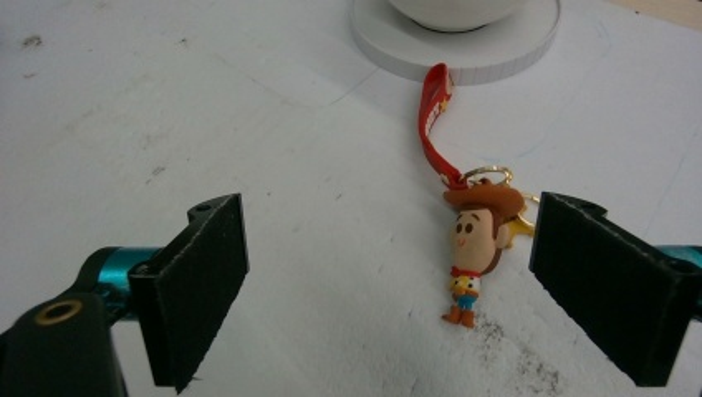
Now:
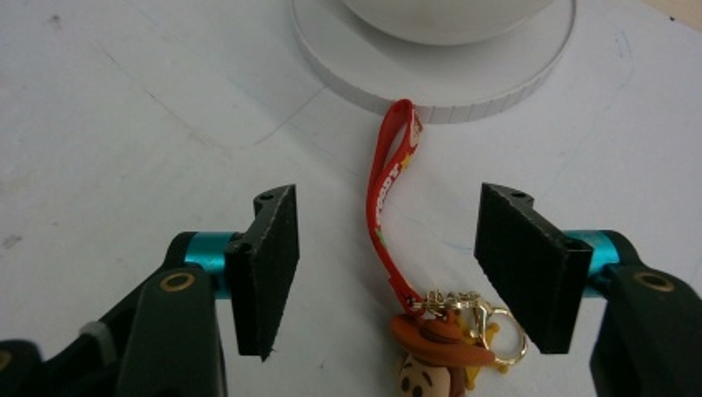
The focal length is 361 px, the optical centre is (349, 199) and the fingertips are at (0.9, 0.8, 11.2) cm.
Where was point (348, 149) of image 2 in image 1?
[400, 103]
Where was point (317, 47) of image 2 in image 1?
[372, 39]
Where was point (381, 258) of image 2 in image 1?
[429, 151]
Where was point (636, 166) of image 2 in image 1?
[621, 105]
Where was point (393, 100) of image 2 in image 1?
[431, 65]
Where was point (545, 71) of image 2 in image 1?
[543, 42]
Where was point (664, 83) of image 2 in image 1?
[636, 52]
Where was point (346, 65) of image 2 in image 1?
[395, 48]
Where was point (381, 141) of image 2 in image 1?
[425, 93]
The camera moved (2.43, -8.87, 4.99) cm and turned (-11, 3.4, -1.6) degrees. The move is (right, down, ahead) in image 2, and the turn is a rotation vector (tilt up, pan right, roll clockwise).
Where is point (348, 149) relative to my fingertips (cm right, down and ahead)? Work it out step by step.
Match in image 1: (400, 103)
Lens distortion: small
Without the rotation = (400, 103) rotated by (11, -3.4, 1.6) degrees = (385, 26)
Shift in y = 26 - 149 = -123 px
Pixels from centre = 26 - 199 = -173 px
Depth = (focal length * move down - pixels from centre * move ahead) / shift = (361 * (-8.87) - (-173) * 4.99) / (-123) = (-3202.07 - (-863.27)) / (-123) = -2338.8 / (-123) = 19.0 cm
Right of the camera = (x - centre x) * depth / focal length = (348 - 349) * 19.0 / 361 = -0.1 cm
Down from the camera = (y - centre y) * depth / focal length = (149 - 199) * 19.0 / 361 = -2.6 cm
From the fingertips = (right, down, depth) - fingertips = (-0.1, -2.6, 19.0) - (0.9, 0.8, 11.2) = (-1.0, -3.4, 7.8) cm
Between the fingers? no
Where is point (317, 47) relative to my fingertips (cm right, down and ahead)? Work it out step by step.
Match in image 1: (372, 39)
Lens distortion: small
Without the rotation = (372, 39) rotated by (11, -3.4, 1.6) degrees = (358, -52)
Shift in y = -52 - 47 = -99 px
Pixels from centre = -52 - 199 = -251 px
Depth = (focal length * move down - pixels from centre * move ahead) / shift = (361 * (-8.87) - (-251) * 4.99) / (-99) = (-3202.07 - (-1252.49)) / (-99) = -1949.58 / (-99) = 19.7 cm
Right of the camera = (x - centre x) * depth / focal length = (317 - 349) * 19.7 / 361 = -1.7 cm
Down from the camera = (y - centre y) * depth / focal length = (47 - 199) * 19.7 / 361 = -8.3 cm
From the fingertips = (right, down, depth) - fingertips = (-1.7, -8.3, 19.7) - (0.9, 0.8, 11.2) = (-2.6, -9.1, 8.5) cm
Between the fingers? no
